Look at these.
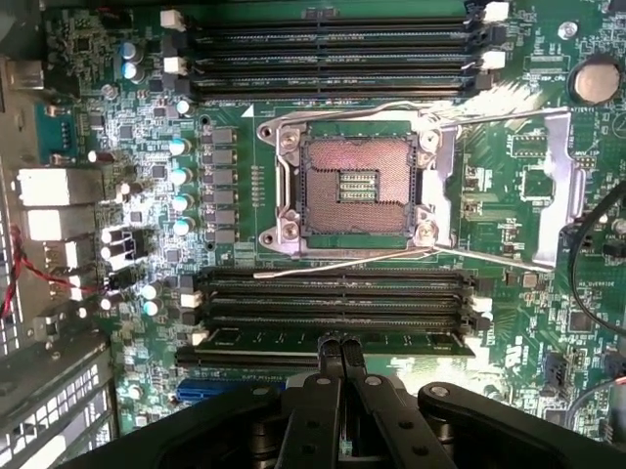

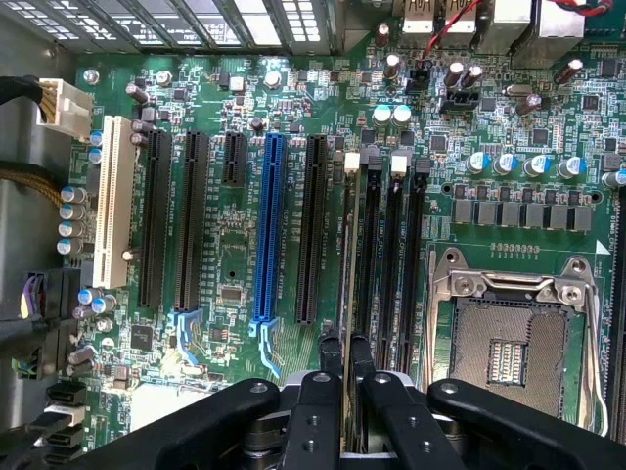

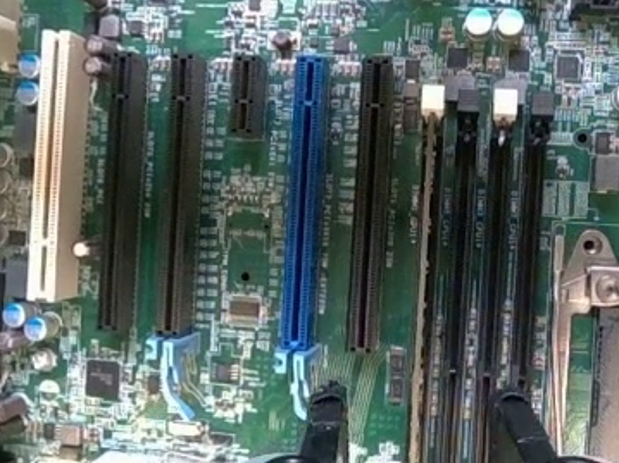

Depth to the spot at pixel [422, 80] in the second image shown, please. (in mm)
173
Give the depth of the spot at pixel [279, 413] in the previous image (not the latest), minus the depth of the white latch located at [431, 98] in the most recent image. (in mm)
-91
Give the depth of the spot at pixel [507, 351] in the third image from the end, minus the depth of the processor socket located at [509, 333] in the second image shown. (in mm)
32
